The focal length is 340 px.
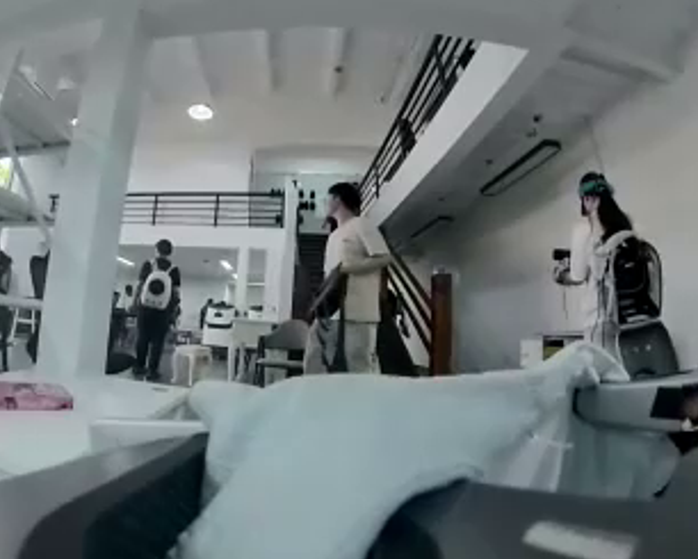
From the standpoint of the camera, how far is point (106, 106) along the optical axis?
117.4cm

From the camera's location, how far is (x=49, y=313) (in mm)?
1016

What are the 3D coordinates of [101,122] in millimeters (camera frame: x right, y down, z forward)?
(-1047, -727, 1161)

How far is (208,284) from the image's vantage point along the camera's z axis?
295.93 inches

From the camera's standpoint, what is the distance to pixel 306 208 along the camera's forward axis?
8.483 metres

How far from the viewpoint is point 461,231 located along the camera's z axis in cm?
559.0

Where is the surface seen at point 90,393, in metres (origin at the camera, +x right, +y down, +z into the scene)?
(-0.710, 0.348, 0.763)

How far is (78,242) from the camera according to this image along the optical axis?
1.079 m

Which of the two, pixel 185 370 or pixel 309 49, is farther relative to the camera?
pixel 309 49

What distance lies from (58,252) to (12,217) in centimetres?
47.4

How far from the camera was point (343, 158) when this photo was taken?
8430 mm

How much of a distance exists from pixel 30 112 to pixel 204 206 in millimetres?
6403

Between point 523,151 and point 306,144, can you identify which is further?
point 306,144

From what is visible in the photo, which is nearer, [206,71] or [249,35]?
[249,35]

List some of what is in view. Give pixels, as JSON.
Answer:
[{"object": "cloth", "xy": [331, 478]}]

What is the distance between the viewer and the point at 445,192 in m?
4.862

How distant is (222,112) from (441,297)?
6.734 meters

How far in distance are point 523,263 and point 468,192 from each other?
1224mm
